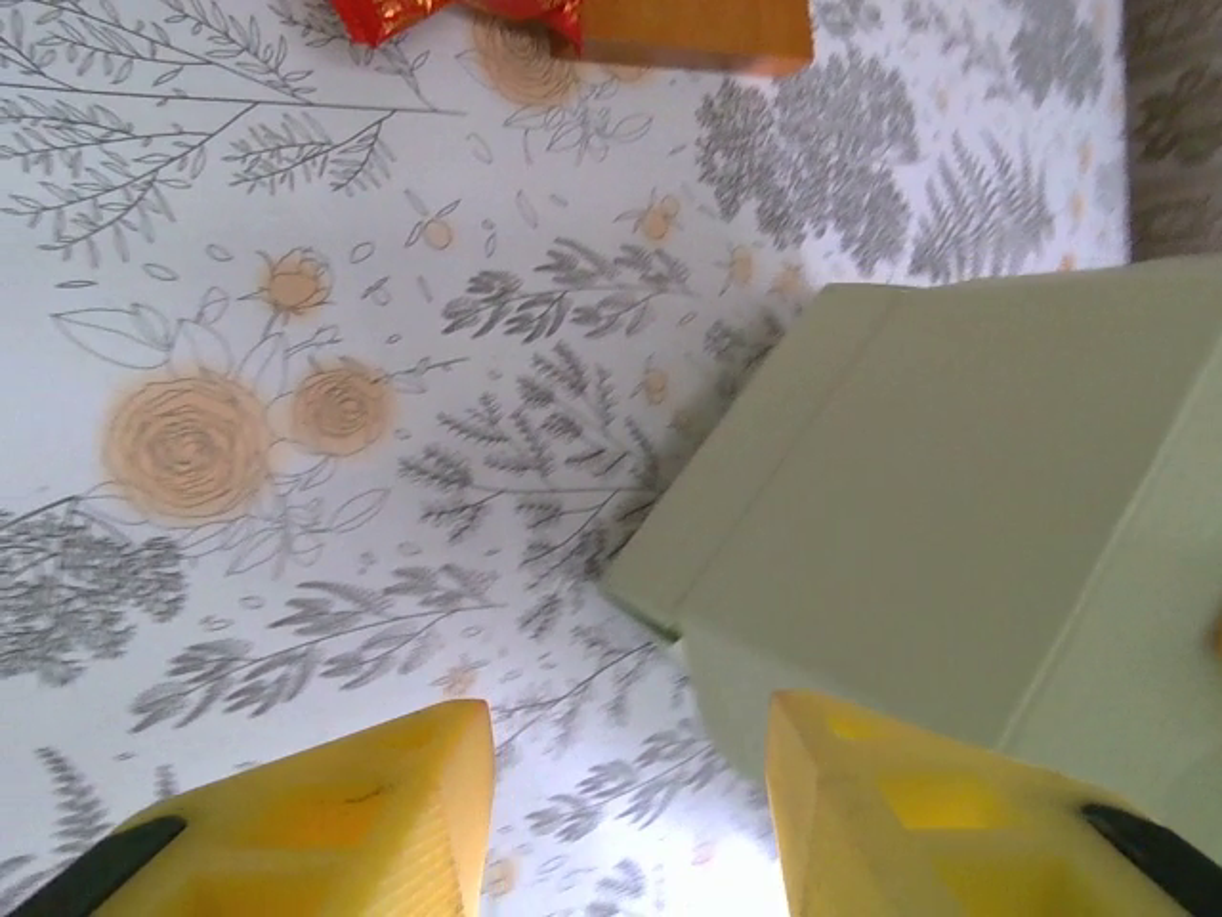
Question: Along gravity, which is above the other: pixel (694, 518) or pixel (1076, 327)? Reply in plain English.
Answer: Of pixel (694, 518) and pixel (1076, 327), pixel (1076, 327) is higher.

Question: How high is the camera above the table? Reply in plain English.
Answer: The camera is 23.3 cm above the table.

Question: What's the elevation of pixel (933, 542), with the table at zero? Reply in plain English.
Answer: Relative to the table, the height of pixel (933, 542) is 12.5 cm.

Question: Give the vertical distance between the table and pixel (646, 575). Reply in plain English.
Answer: Pixel (646, 575) is 3.3 cm above the table.

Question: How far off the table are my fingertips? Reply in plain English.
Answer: The tool tip's height over the table is 15.9 cm.

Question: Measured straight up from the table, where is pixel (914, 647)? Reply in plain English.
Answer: Relative to the table, the height of pixel (914, 647) is 13.2 cm.

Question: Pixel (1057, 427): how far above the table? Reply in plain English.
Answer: Pixel (1057, 427) is 14.3 cm above the table.

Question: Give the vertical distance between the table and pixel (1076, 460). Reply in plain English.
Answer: Relative to the table, the height of pixel (1076, 460) is 15.1 cm.

